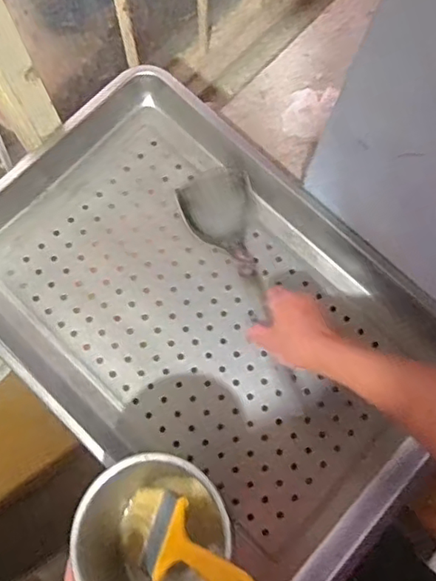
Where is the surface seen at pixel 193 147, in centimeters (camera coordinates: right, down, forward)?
(-3.3, -19.3, 75.1)

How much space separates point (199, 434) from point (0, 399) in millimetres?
583

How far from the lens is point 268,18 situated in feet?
3.310

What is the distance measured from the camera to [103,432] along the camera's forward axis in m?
0.658

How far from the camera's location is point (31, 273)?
0.701 metres

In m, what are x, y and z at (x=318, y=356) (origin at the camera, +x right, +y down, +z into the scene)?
(0.099, 0.065, 0.562)

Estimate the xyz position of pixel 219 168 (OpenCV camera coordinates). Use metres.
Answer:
(0.002, -0.156, 0.719)

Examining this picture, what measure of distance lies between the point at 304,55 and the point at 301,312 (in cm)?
41.8

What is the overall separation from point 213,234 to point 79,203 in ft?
0.594

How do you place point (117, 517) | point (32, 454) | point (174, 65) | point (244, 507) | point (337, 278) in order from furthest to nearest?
point (32, 454)
point (174, 65)
point (337, 278)
point (244, 507)
point (117, 517)

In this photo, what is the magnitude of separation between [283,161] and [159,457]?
43.8cm

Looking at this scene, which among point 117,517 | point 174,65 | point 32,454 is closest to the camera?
point 117,517

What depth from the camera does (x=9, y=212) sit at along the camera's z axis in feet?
2.333

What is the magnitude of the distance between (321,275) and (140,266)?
0.231 meters

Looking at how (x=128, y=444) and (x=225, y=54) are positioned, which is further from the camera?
(x=225, y=54)

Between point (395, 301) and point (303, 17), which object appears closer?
point (395, 301)

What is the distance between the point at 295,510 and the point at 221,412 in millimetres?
138

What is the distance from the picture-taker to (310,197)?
2.278 ft

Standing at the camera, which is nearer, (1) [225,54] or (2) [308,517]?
(2) [308,517]

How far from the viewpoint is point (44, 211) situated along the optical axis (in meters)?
0.723

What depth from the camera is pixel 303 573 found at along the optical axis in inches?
24.97

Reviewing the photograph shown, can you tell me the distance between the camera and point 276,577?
0.631 metres

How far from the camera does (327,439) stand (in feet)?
2.214
